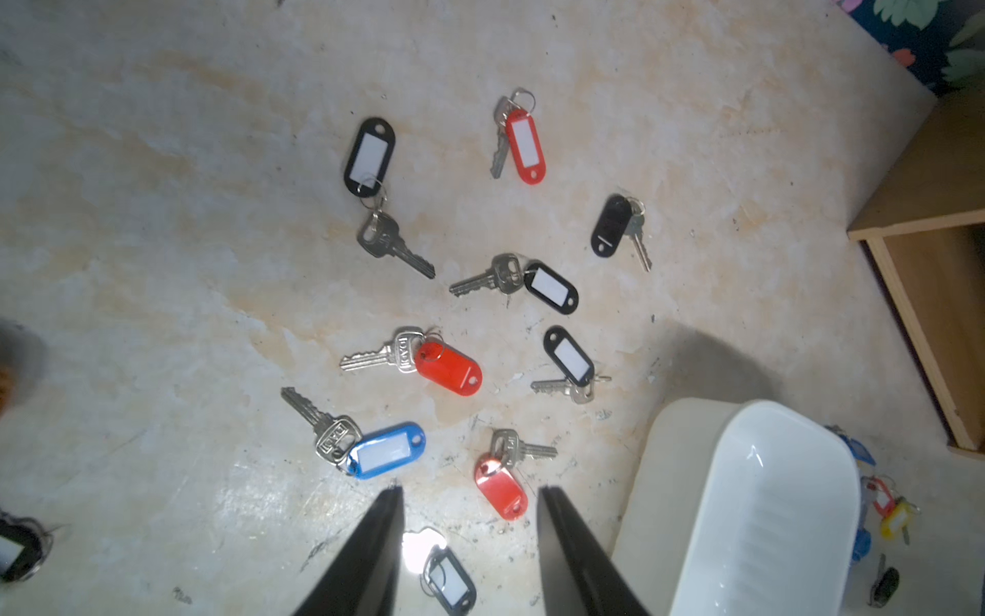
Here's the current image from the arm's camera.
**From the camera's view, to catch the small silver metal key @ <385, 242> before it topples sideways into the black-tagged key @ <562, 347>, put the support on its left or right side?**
Right

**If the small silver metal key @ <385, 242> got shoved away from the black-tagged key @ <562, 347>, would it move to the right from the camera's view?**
No

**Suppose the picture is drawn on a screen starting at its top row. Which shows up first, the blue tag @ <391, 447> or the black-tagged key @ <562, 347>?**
The black-tagged key

